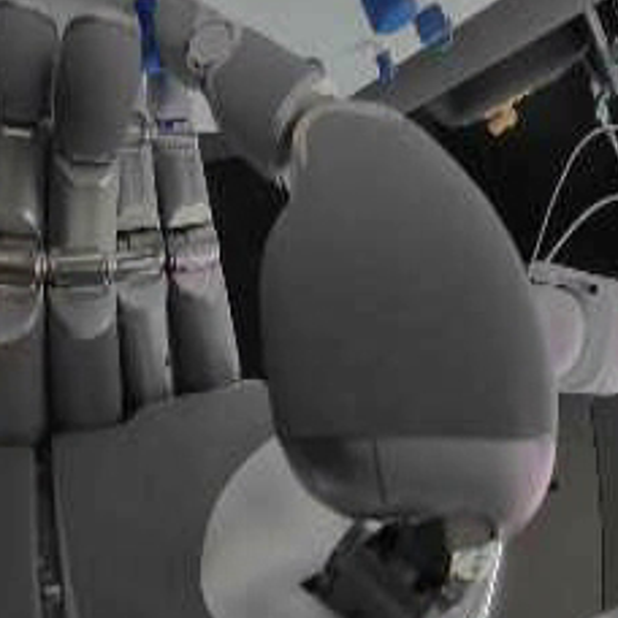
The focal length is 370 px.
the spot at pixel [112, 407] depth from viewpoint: 3.3 inches
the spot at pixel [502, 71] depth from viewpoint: 49.2 inches
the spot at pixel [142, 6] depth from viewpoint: 3.5 inches
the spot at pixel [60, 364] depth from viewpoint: 3.0 inches
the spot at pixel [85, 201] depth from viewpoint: 2.9 inches
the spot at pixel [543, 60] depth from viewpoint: 45.0 inches
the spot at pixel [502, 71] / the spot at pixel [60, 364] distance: 64.2 inches
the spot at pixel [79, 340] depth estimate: 3.0 inches
